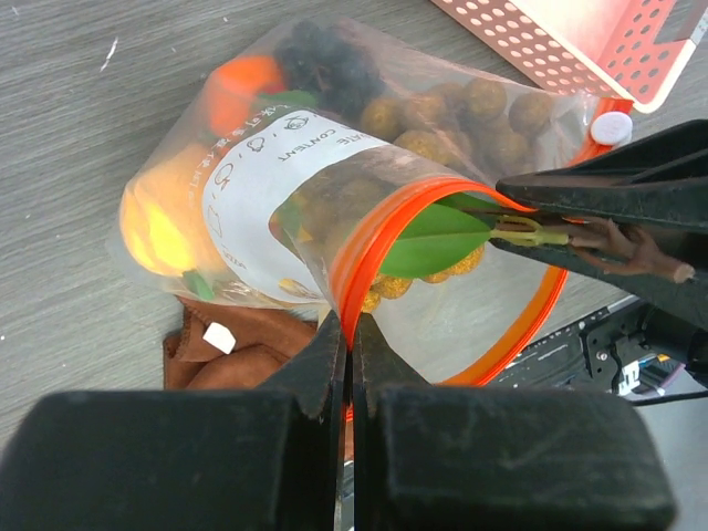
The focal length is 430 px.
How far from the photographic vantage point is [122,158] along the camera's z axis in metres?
0.313

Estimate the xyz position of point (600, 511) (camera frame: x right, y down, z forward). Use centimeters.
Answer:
(1.7, 1.7, 2.9)

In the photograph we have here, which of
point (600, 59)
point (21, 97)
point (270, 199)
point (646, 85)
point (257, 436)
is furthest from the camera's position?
point (600, 59)

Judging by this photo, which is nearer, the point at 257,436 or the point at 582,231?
the point at 257,436

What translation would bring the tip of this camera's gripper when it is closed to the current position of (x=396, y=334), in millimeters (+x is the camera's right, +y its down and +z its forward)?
(42, 47, 268)

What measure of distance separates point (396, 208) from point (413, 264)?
0.096 feet

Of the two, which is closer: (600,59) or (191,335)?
(191,335)

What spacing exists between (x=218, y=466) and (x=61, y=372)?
38.5 centimetres

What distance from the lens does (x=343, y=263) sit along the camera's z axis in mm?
119

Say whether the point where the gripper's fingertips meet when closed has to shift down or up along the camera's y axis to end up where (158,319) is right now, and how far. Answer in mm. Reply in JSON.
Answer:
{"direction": "down", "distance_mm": 25}

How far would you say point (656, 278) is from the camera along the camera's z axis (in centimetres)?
12.6

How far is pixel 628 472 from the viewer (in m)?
0.031

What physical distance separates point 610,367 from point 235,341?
42.9 cm

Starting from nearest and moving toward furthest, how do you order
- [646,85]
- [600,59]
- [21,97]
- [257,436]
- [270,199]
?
[257,436], [270,199], [21,97], [646,85], [600,59]

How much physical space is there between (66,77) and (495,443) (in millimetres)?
361

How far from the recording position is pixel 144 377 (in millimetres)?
358

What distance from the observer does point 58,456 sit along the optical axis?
0.103 feet

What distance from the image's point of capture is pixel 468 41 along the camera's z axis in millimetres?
365

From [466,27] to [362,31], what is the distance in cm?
9.4

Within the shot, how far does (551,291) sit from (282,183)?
116 millimetres

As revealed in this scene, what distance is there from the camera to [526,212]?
0.143m

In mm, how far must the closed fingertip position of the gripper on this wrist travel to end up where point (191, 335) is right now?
231

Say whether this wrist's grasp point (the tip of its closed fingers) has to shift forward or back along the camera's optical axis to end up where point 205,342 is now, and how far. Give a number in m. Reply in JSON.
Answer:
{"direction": "forward", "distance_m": 0.195}

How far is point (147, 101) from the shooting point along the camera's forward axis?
0.309m

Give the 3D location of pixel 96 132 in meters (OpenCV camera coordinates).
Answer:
(-0.183, -0.096, 0.305)

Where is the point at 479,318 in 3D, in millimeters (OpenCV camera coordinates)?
(127, 51, 441)

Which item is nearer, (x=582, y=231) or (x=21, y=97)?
(x=582, y=231)
